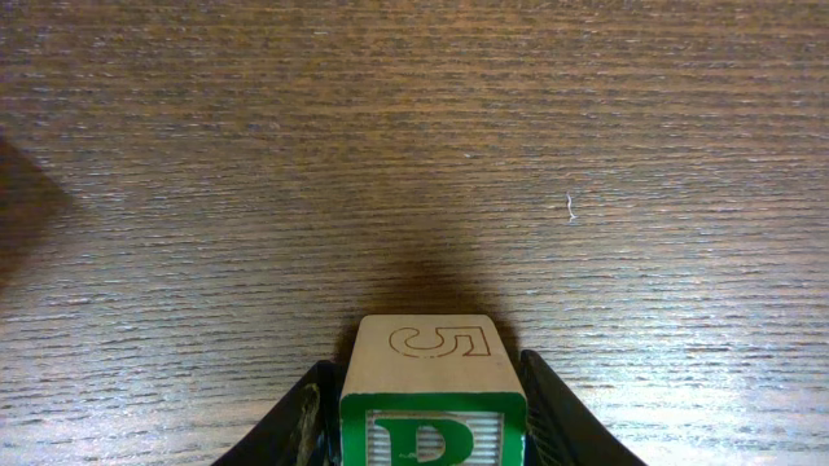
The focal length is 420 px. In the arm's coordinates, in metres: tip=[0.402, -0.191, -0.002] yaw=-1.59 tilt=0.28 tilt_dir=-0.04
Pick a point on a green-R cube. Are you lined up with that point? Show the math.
Green-R cube: pixel (431, 350)
Going straight down, the gripper lands at: (411, 382)
Offset right in the picture ≈ 0.004 m
Offset up in the picture ≈ 0.012 m
Picture right, in the arm's axes = (cos(yaw), sin(yaw)) = (cos(-1.59), sin(-1.59)) = (-0.019, -1.000)
Picture up, in the arm's axes = (-sin(yaw), cos(yaw)) = (1.000, -0.019)
Move = offset right × picture right + offset up × picture up = 0.004 × (-0.019, -1.000) + 0.012 × (1.000, -0.019) = (0.012, -0.004) m
New position = tip + move = (0.402, -0.191) + (0.012, -0.004) = (0.414, -0.195) m
Distance to move = √(0.012² + (-0.004)²) = 0.013 m
Lined up (within 0.02 m)? 0.013 < 0.02, so yes
